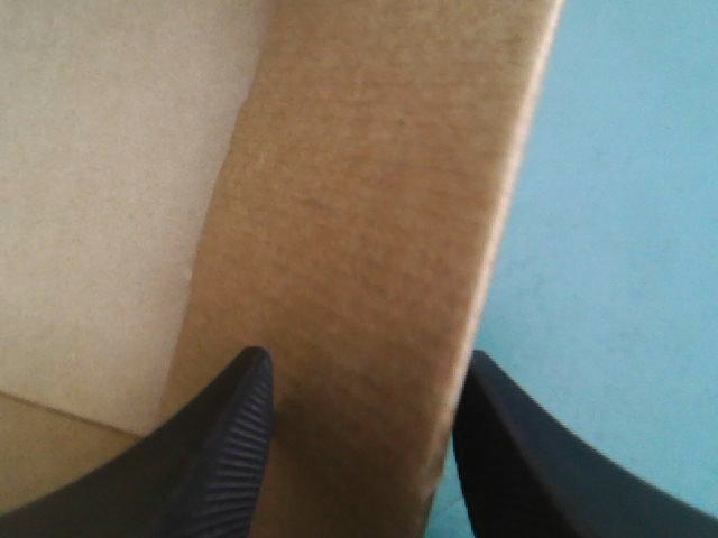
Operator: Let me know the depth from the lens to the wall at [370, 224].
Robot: 0.124 metres.
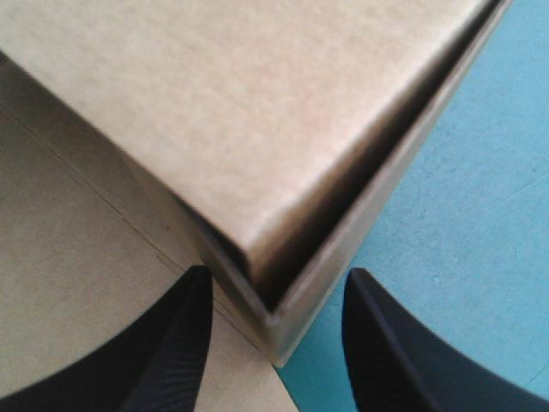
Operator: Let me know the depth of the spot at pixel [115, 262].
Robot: 0.245 metres.
